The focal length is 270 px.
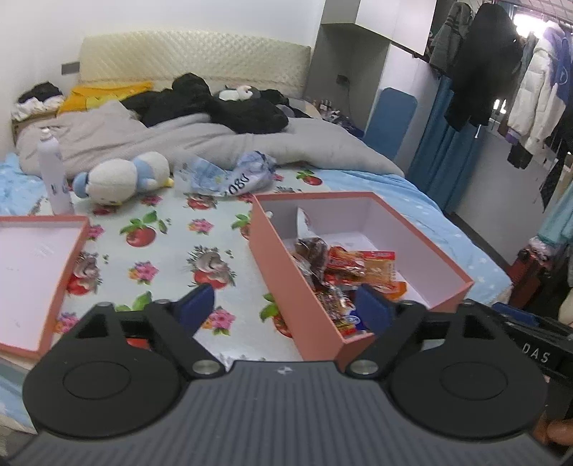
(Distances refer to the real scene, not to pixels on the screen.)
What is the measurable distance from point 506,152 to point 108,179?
8.295ft

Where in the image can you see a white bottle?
(53, 176)

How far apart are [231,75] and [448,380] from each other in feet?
7.005

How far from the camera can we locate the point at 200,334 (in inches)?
14.40

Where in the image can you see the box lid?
(36, 280)

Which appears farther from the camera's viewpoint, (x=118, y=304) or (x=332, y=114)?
(x=332, y=114)

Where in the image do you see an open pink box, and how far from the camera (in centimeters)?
[286,261], 38.8 centimeters

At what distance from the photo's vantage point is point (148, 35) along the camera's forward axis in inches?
53.71

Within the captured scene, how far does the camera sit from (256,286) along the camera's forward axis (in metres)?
0.476

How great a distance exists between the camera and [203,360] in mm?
62

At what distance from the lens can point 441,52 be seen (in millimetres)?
1161

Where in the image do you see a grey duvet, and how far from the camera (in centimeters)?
(214, 140), 81.3 centimeters

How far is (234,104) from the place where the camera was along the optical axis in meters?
1.053

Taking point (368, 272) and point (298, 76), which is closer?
point (368, 272)

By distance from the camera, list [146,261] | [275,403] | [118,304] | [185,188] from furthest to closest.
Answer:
[185,188] > [146,261] > [118,304] > [275,403]

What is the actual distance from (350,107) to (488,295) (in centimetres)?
198.0

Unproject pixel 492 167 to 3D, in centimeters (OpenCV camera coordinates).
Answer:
(177.8, -49.6, 175.8)

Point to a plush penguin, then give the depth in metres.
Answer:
(121, 177), 0.529 metres

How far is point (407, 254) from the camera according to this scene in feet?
1.788

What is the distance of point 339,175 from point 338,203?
15.32 inches

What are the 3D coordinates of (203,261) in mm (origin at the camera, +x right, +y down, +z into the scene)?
(-161, 72, 501)

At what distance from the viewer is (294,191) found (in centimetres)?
80.6
